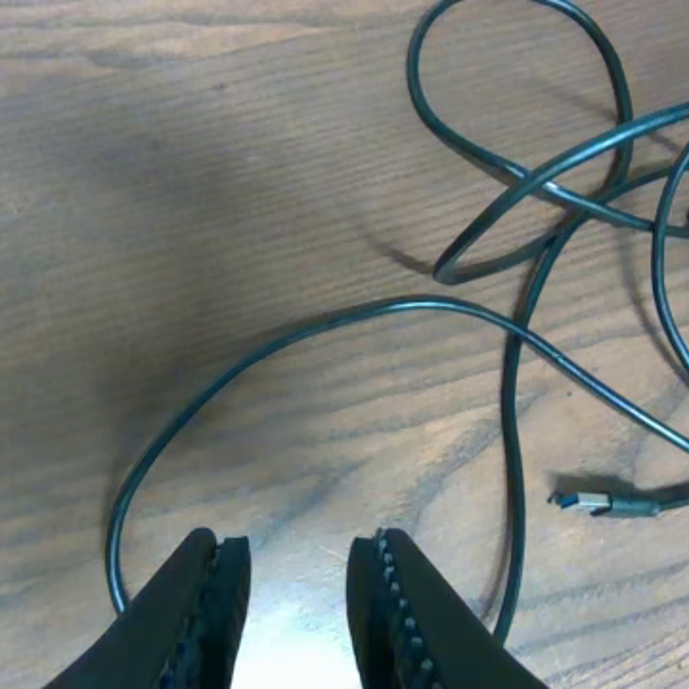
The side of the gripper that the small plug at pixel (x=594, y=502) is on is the right.
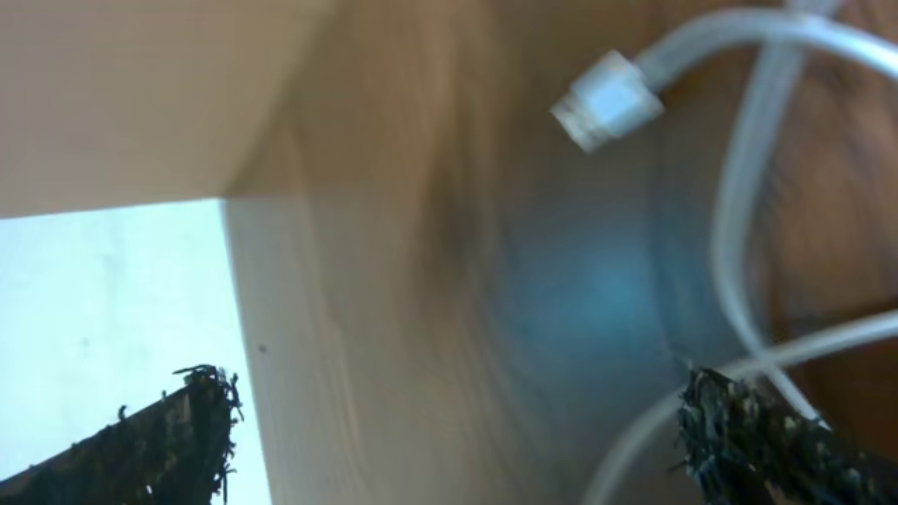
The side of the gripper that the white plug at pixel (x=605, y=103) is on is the right.
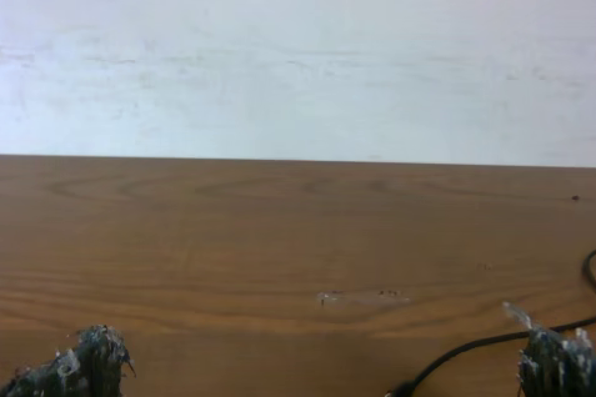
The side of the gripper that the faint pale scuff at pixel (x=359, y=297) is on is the right.
